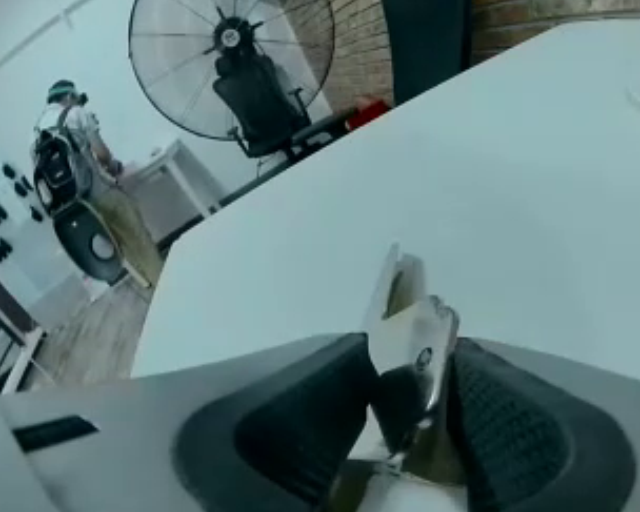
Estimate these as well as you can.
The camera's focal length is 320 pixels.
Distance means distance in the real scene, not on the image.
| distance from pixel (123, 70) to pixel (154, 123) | 1.7ft |
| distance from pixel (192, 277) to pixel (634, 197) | 1.3ft |
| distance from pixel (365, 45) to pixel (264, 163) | 5.5ft |
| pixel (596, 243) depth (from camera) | 0.4ft |
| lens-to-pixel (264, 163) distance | 9.2ft |
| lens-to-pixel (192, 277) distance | 1.2ft |
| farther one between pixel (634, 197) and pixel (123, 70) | pixel (123, 70) |
